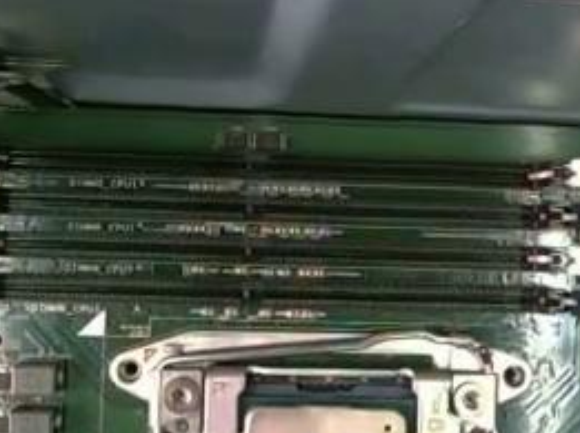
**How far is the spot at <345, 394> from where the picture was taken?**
21.5 centimeters

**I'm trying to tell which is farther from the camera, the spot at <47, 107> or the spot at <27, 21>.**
the spot at <47, 107>

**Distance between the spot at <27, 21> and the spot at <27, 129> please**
6.5 centimeters

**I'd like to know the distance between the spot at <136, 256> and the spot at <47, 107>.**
4.3 centimeters

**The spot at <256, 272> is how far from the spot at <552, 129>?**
8.3 centimeters

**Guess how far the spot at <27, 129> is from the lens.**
21.6 centimeters

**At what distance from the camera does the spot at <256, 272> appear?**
21.8 centimeters

